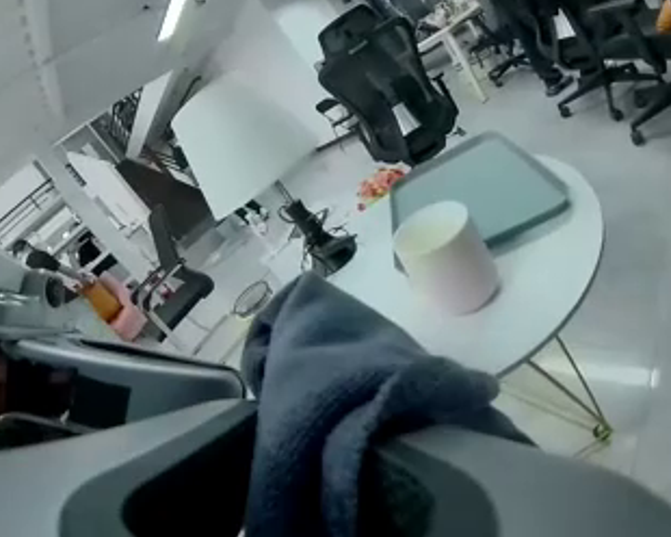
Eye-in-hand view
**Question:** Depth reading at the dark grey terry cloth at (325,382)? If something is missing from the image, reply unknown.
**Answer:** 0.08m

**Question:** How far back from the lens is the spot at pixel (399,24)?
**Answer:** 1.27m

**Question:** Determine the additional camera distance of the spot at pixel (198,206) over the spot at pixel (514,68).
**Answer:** 2.22m

